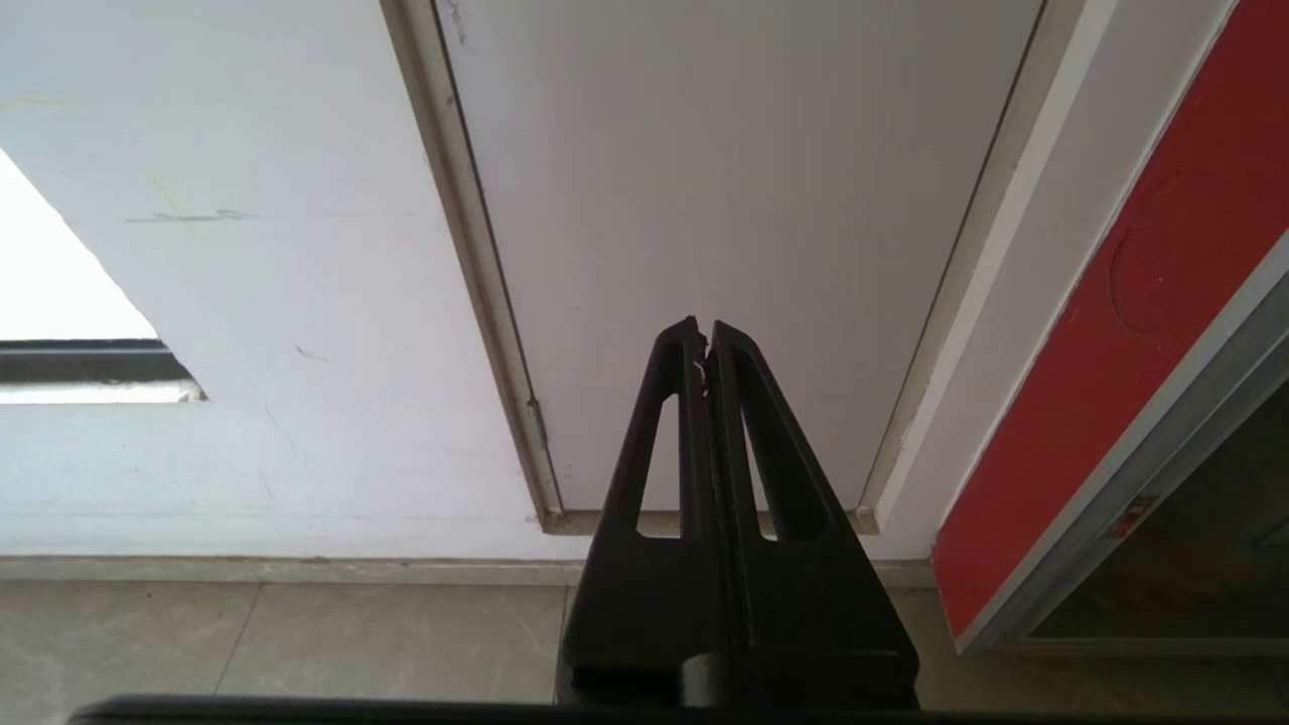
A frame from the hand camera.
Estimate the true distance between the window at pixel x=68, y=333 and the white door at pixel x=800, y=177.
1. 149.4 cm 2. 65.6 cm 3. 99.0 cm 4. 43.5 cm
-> 3.
